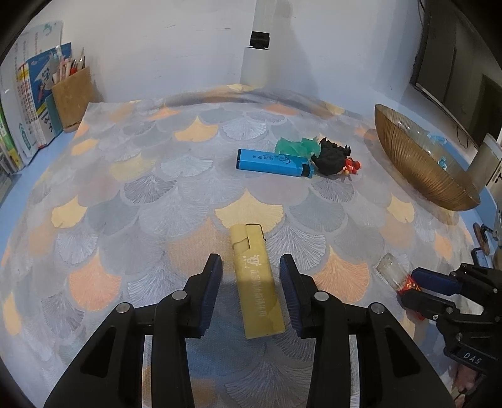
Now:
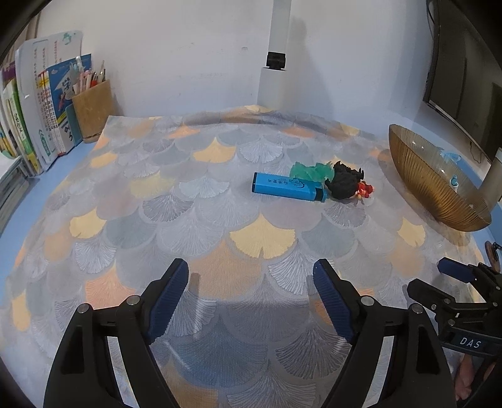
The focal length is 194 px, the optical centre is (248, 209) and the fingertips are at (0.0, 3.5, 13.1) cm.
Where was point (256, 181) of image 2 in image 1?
[241, 158]
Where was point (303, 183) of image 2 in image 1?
[289, 159]
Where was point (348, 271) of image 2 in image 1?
[340, 245]
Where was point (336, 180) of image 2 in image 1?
[323, 155]
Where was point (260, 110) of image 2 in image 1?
[243, 89]
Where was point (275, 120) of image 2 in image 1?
[258, 98]
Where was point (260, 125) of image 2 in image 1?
[243, 103]
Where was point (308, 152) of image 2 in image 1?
[292, 129]
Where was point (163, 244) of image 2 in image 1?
[146, 226]
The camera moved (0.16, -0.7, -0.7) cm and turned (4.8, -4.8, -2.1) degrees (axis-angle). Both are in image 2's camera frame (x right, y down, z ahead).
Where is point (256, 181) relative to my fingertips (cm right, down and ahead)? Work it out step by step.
In image 1: (241, 158)
Lens distortion: small
Without the rotation = (241, 158) rotated by (-4.8, 4.8, 2.1) degrees = (259, 175)
Shift in y = 175 - 181 = -6 px, too small to triangulate
Depth by eye: about 20.0 cm
Right of the camera = (x - centre x) * depth / focal length = (256 - 248) * 20.0 / 194 = 0.8 cm
Down from the camera = (y - centre y) * depth / focal length = (181 - 209) * 20.0 / 194 = -2.9 cm
Offset = (right, down, depth) - fingertips = (0.8, -2.9, 20.0) - (0.0, 3.5, 13.1) = (0.8, -6.4, 6.9) cm
Is that point where the fingertips would close? no
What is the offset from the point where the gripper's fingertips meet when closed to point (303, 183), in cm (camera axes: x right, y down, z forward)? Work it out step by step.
In image 1: (289, 159)
Lens distortion: small
Without the rotation = (289, 159) rotated by (-4.8, 4.8, 2.1) degrees = (307, 177)
Shift in y = 177 - 183 = -6 px, too small to triangulate
Depth by eye: about 20.2 cm
Right of the camera: about 5.9 cm
Down from the camera: about -2.8 cm
Offset = (right, down, depth) - fingertips = (5.9, -2.8, 20.2) - (0.0, 3.5, 13.1) = (5.9, -6.3, 7.1) cm
Is that point where the fingertips would close? no
